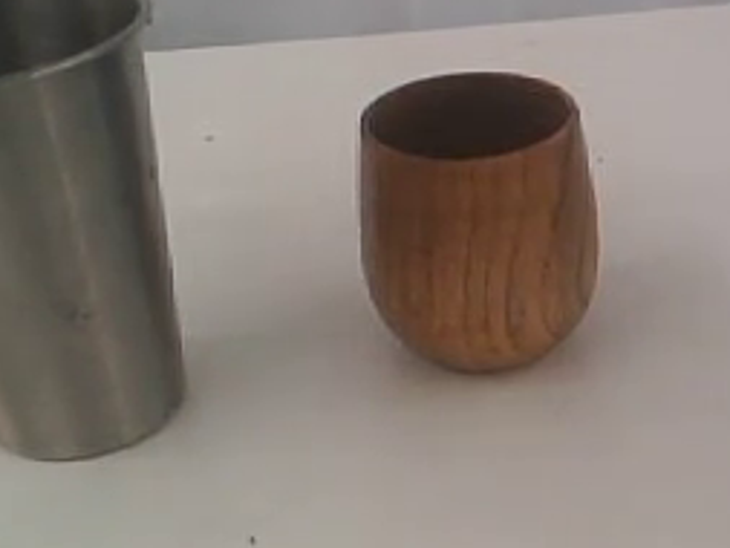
### Measure the straight-line distance from the brown cup at [477, 226] to the steel tumbler at [24, 226].
1: 1.8 inches 2: 3.0 inches 3: 8.7 inches 4: 5.1 inches
4

### 5 inches: is the brown cup at [477, 226] wider than that?
1: Yes 2: No
2

### How far into the scene is the steel tumbler at [24, 226], counting from the camera?
1: 15.2 inches 2: 9.2 inches
1

